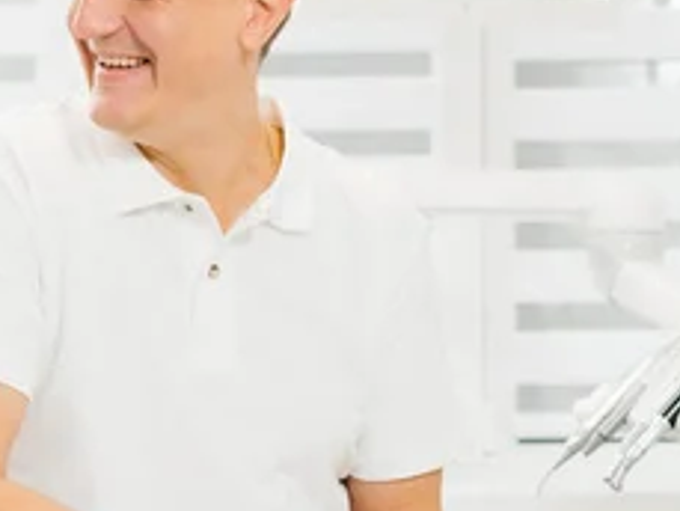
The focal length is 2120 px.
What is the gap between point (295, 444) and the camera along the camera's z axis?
187 cm

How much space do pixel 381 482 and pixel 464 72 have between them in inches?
53.9

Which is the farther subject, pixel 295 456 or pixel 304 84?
pixel 304 84

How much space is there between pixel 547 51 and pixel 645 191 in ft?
2.29

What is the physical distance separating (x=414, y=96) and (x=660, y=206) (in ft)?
2.45

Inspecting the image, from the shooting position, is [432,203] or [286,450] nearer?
[286,450]

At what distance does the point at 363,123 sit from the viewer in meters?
3.29

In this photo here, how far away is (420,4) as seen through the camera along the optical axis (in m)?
2.65

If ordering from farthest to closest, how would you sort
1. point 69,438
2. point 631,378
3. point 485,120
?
point 485,120 → point 631,378 → point 69,438

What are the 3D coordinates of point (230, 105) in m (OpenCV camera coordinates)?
(-0.10, -0.14, 1.92)

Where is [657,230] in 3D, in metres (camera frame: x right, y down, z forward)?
(0.40, -0.03, 2.63)

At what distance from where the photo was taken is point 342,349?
193 centimetres

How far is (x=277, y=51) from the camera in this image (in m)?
3.34

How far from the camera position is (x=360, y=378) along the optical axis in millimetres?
1948

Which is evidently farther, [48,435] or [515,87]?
[515,87]

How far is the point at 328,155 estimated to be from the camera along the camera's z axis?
205 centimetres

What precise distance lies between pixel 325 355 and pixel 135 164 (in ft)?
0.79

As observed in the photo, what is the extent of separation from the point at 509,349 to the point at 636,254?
2.20 feet

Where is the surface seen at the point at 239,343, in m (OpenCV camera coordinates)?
(-0.09, 0.08, 1.87)

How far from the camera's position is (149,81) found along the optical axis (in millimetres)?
1878

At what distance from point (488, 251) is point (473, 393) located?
0.28 m

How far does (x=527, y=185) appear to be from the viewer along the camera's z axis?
8.68 feet

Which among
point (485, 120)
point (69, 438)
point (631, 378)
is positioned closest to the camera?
point (69, 438)
